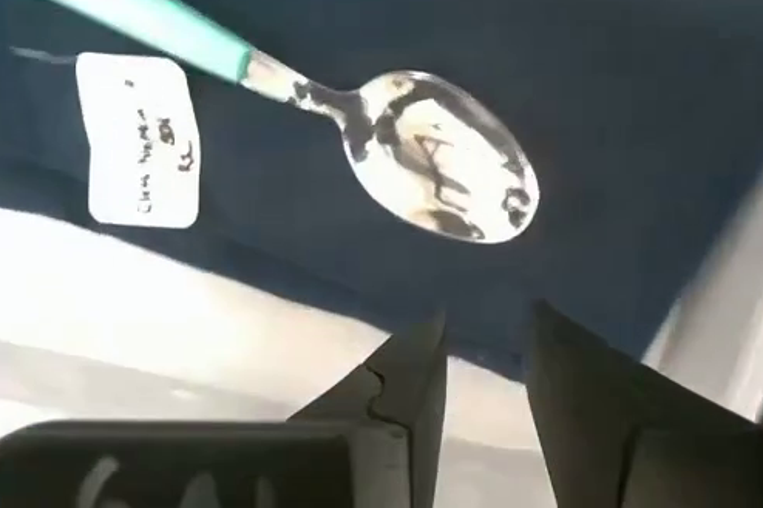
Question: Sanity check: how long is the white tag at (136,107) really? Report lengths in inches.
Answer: approximately 2.0 inches

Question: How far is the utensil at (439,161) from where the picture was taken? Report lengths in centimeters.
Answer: approximately 13.6 centimeters

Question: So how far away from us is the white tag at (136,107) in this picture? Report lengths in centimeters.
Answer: approximately 14.7 centimeters

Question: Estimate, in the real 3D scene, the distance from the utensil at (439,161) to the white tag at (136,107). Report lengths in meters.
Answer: approximately 0.092 meters

